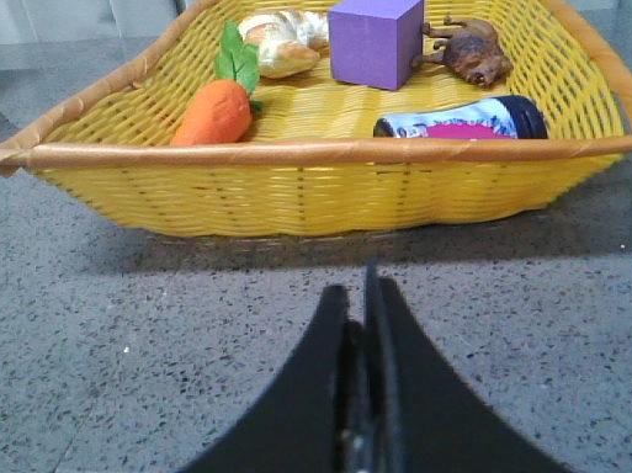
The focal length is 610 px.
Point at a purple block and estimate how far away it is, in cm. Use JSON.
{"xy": [376, 38], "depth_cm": 46.4}
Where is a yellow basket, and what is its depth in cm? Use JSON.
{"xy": [308, 171], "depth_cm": 25.4}
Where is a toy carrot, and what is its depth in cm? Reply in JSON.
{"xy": [218, 116], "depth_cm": 38.0}
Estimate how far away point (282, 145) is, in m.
0.25
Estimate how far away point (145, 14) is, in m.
0.77
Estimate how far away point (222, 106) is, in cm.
38.9
